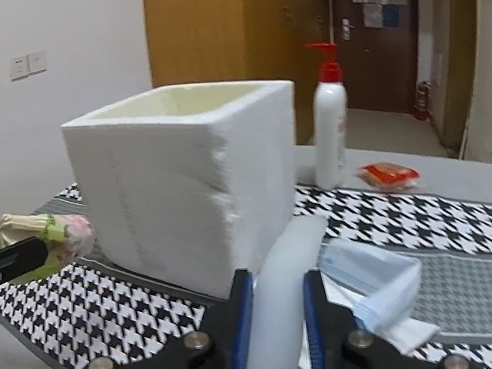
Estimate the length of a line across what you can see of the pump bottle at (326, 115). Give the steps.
Physical span: about 4.3 cm
Edge pixels: (313, 116), (346, 114)
Apparent span = sqrt((346 - 313)^2 + (116 - 114)^2) = 33 px
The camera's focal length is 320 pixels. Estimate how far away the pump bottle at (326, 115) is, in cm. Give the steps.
Distance from the camera = focal length * physical span / apparent span = 320 * 4.3 / 33 = 41.7 cm
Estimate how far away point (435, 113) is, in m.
2.95
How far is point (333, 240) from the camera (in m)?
0.29
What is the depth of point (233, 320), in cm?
8.9
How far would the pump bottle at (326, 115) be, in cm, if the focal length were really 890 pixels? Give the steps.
Distance from the camera = focal length * physical span / apparent span = 890 * 4.3 / 33 = 116.0 cm
